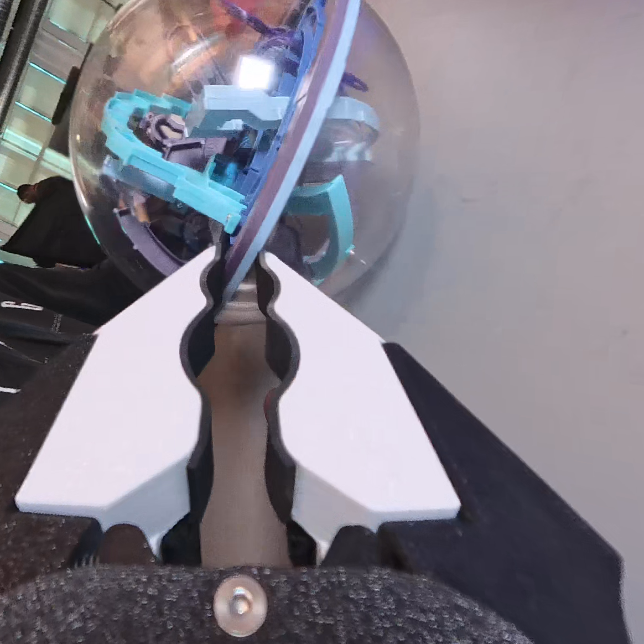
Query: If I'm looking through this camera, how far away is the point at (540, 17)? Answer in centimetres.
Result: 20.7
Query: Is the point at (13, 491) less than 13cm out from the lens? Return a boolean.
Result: True
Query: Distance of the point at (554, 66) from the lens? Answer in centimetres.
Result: 18.9
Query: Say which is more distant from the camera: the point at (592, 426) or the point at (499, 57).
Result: point at (499, 57)
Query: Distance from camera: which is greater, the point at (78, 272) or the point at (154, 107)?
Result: point at (78, 272)
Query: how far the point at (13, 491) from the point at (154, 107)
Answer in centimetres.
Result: 12.9
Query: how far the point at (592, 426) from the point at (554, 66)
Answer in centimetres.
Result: 14.2
